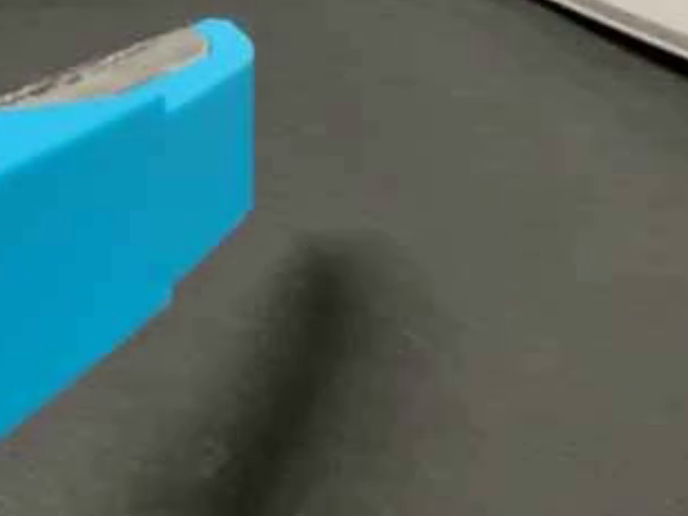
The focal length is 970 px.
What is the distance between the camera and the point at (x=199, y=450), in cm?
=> 18.9 cm
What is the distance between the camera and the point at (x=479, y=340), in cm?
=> 21.1 cm
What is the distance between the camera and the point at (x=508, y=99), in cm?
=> 26.2 cm
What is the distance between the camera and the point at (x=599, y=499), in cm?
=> 19.0 cm
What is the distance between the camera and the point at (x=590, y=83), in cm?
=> 26.7 cm
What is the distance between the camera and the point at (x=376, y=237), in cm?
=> 22.8 cm
